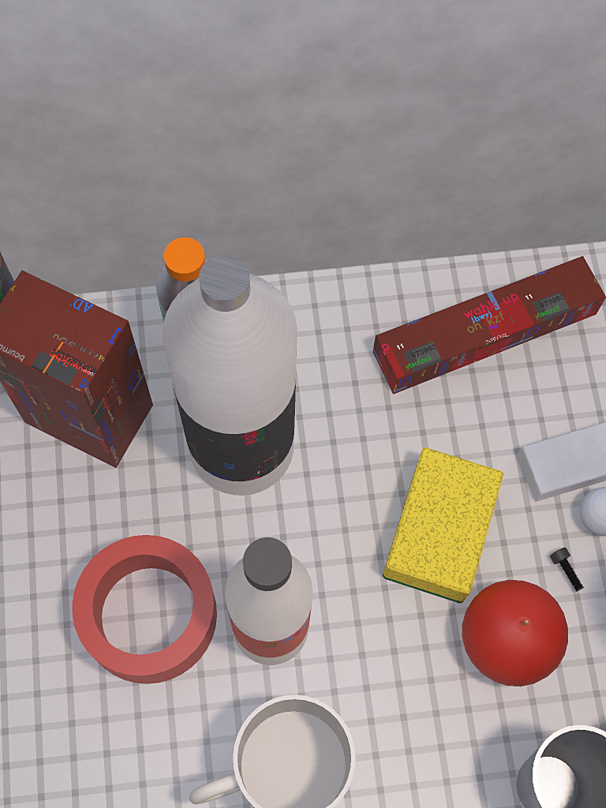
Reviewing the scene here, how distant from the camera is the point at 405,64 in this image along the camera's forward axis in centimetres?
108.7

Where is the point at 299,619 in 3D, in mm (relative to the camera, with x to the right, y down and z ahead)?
(-2, 145, 789)

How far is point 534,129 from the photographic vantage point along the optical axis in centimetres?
121.6

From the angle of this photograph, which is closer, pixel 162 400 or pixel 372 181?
pixel 162 400

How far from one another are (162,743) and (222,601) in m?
0.117

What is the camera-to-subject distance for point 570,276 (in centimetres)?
100.2

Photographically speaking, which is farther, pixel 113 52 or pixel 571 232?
pixel 571 232

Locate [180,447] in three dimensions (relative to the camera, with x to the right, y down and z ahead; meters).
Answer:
(-0.103, 0.037, 0.980)

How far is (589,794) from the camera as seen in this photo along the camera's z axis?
2.819 ft

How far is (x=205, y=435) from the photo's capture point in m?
0.839

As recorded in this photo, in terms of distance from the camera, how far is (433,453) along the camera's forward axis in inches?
36.98

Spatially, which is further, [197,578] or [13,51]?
[13,51]

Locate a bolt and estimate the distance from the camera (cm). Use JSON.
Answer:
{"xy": [566, 566], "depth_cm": 94.0}

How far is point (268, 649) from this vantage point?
845 mm

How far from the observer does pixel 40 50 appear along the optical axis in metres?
1.007

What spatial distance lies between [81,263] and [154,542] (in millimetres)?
559

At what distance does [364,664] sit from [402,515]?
0.397ft

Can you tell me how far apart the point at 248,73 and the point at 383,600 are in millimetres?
492
